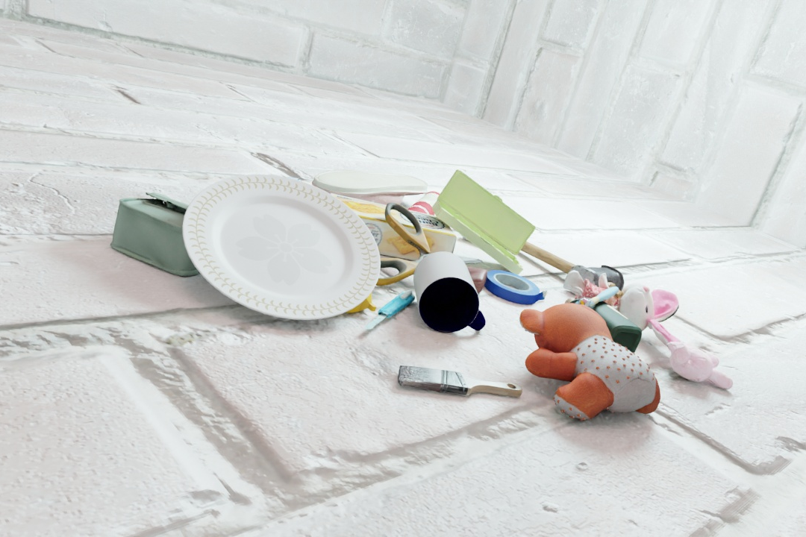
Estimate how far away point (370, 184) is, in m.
1.334
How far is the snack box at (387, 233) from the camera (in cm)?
113.8
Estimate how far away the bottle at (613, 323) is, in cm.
98.9
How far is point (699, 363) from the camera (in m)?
0.955
